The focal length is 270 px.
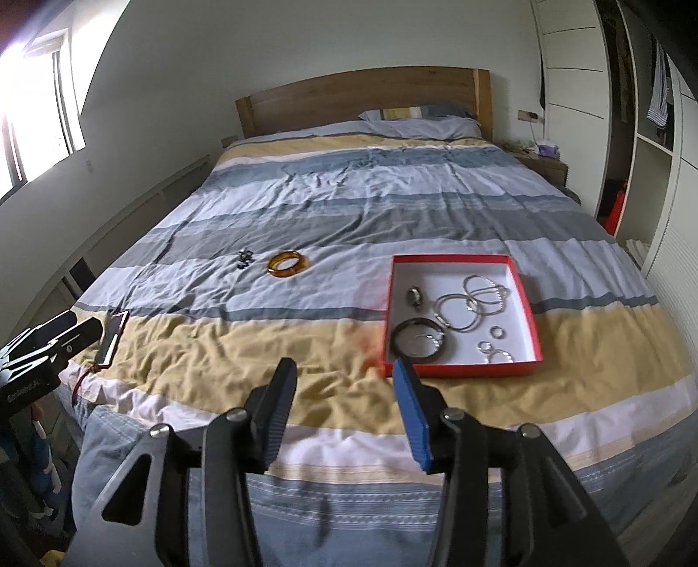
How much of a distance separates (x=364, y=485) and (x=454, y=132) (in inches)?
65.37

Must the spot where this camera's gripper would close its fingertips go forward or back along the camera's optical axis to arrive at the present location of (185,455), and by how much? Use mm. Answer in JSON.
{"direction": "back", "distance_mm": 74}

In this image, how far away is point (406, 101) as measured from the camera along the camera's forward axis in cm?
142.9

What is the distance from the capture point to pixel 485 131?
1417mm

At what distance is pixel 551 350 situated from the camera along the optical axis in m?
0.283

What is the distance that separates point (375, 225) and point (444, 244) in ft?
0.563

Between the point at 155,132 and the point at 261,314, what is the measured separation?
1.903m

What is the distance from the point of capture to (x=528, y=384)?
26.3 cm

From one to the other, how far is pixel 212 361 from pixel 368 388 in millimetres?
235

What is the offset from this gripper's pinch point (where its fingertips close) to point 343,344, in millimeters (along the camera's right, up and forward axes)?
(-4, -33, 231)

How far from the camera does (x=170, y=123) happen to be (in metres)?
1.400

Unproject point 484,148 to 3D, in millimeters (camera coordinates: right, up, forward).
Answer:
(696, 721, 1062)

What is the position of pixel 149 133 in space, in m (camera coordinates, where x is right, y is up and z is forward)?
(-1.368, 1.117, 1.238)

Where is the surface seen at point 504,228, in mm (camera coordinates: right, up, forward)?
(353, 145, 509)

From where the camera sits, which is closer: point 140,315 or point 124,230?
point 140,315

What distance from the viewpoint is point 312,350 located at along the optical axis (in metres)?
0.361

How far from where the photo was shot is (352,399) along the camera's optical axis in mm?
303

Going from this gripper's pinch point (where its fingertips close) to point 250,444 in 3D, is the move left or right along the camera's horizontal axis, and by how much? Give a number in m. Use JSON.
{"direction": "left", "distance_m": 0.028}

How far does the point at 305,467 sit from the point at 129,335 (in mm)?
489

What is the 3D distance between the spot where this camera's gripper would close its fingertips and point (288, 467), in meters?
0.198

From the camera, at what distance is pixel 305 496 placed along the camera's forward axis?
213 mm

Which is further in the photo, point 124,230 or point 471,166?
point 124,230

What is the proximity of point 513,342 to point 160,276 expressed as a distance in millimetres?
789

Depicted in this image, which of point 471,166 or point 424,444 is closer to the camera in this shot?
point 424,444

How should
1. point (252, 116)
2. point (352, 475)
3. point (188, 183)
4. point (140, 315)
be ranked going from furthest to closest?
point (188, 183) > point (252, 116) > point (140, 315) > point (352, 475)

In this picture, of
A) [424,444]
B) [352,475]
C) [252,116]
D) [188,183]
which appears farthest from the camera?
[188,183]

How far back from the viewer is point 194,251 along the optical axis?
2.140 feet
